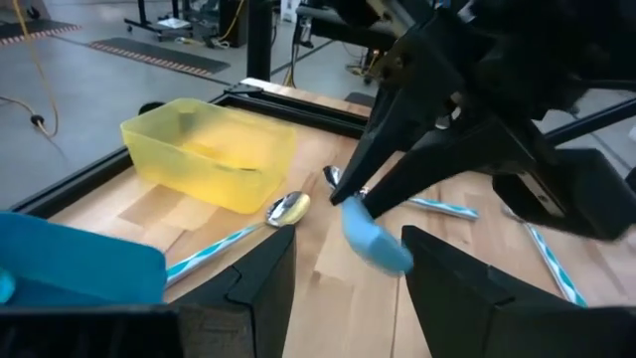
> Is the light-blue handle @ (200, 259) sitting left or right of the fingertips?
Left
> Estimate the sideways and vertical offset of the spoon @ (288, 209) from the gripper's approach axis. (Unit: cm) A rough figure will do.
5 centimetres to the left; 10 centimetres down
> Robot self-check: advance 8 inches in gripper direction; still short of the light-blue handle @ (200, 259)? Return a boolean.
False
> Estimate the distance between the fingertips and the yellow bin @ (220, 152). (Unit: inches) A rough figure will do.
About 16 inches
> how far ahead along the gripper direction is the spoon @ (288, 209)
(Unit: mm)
About 241 millimetres
